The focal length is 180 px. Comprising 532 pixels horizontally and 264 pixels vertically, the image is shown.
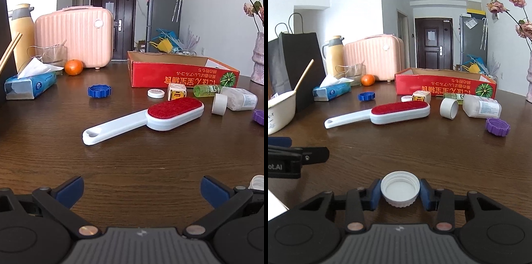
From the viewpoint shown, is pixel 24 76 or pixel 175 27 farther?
pixel 175 27

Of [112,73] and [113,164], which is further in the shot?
[112,73]

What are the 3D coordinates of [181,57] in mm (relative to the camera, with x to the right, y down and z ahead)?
(189, -290, 653)

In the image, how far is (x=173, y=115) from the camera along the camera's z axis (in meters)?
0.29

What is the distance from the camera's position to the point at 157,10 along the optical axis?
2605mm

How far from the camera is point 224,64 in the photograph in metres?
0.56

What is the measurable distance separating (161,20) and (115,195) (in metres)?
3.25

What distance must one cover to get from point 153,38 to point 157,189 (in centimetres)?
309.2

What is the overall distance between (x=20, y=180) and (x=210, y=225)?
21.9 centimetres

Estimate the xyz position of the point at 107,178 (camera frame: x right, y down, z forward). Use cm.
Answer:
(-2.8, 5.4, 20.9)

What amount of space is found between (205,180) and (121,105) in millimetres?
287

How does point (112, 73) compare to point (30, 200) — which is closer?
point (30, 200)

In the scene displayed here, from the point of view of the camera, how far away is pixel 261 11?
0.42 metres

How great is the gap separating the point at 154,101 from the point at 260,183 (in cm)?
28.9

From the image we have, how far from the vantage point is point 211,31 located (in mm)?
1590

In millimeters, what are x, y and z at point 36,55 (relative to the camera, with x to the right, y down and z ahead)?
(-347, -274, 557)

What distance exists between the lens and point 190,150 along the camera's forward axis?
256mm

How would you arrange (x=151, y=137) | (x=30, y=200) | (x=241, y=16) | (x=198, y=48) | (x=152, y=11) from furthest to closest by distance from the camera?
1. (x=152, y=11)
2. (x=198, y=48)
3. (x=241, y=16)
4. (x=151, y=137)
5. (x=30, y=200)

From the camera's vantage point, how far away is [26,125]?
306 mm

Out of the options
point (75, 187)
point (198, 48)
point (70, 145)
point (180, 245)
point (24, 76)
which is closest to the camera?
point (180, 245)

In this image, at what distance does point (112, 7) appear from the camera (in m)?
3.92

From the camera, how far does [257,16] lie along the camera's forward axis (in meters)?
0.84

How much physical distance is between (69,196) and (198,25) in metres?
2.44
